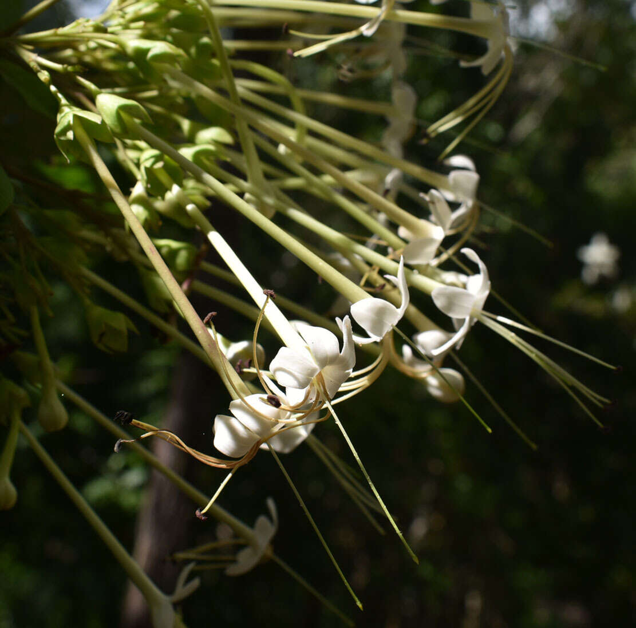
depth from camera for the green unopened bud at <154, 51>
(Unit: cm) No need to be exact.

29

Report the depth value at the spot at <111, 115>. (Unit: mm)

277

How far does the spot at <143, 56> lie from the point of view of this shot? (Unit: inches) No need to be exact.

11

